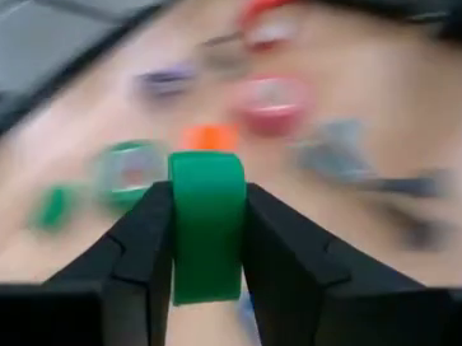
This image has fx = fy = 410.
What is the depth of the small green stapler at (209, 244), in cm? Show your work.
Physical size ≈ 3.5 cm
Edges: (206, 152), (212, 300)
Apparent size = √((212 - 206)² + (300 - 152)²) = 148 px
Distance from the camera = focal length × physical size / apparent size = 410 × 3.5 / 148 = 9.7 cm
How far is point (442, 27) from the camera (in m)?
0.461
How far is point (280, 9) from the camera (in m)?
0.441
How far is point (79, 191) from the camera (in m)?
0.340
